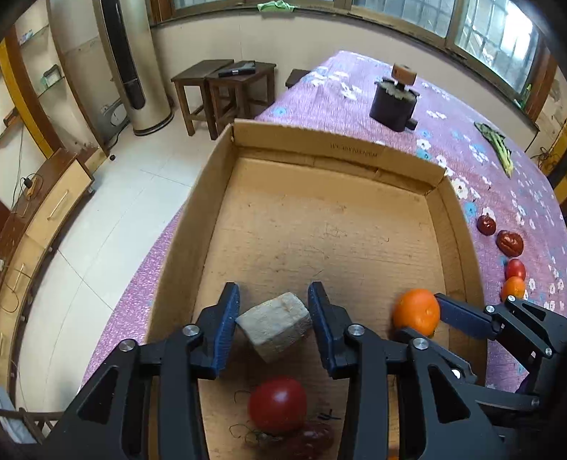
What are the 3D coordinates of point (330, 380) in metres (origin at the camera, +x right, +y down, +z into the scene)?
(0.028, 0.087, 0.105)

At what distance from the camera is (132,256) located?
91.9 cm

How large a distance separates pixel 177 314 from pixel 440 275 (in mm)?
195

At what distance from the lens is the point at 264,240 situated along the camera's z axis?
0.483ft

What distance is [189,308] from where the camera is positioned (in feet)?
0.380

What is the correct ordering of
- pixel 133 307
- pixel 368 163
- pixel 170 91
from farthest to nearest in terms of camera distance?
pixel 170 91
pixel 368 163
pixel 133 307

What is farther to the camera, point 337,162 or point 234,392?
point 337,162

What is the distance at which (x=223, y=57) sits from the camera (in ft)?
3.634

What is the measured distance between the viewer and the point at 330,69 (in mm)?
346

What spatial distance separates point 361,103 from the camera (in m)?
0.280

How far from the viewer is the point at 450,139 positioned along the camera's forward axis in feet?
0.882

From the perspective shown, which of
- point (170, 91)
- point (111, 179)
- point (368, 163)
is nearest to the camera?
point (368, 163)

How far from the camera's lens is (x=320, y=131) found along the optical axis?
157mm

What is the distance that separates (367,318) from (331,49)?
1.312 m

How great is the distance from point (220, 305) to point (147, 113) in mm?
1796

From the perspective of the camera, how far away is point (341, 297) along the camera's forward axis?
13.3 centimetres

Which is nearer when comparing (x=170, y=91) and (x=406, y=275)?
(x=406, y=275)

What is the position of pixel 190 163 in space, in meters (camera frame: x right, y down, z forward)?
(-0.568, -0.414, 1.239)

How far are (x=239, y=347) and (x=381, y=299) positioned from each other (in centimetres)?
9.6

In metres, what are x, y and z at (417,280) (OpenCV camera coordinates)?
(0.103, 0.038, 0.144)

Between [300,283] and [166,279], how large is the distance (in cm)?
7.9

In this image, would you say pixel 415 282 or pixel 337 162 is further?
pixel 337 162

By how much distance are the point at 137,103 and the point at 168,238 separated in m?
1.686
